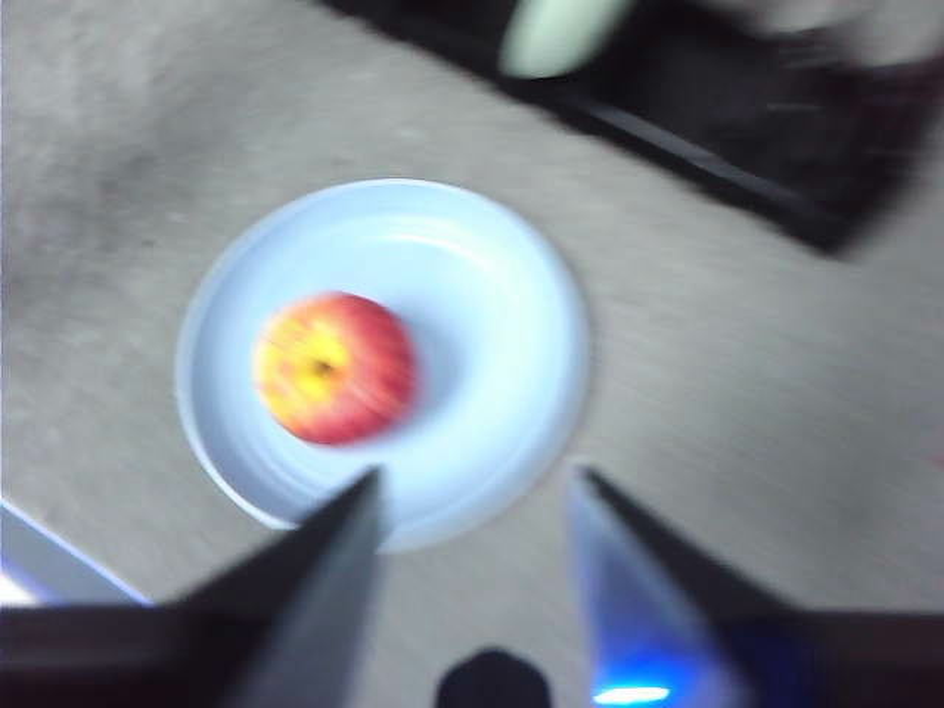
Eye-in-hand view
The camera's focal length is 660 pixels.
Straight-line distance, the plate seen at [483, 294] to the apple seen at [335, 360]?
[A] 4.3 in
[B] 6.5 in
Answer: [A] 4.3 in
quick check: the plate or the apple closer to cam?
[A] the plate
[B] the apple
Answer: [B] the apple
Give your best guess for how wide the apple is.
[A] 1.1 in
[B] 1.7 in
[C] 2.7 in
[D] 4.3 in
Answer: [C] 2.7 in
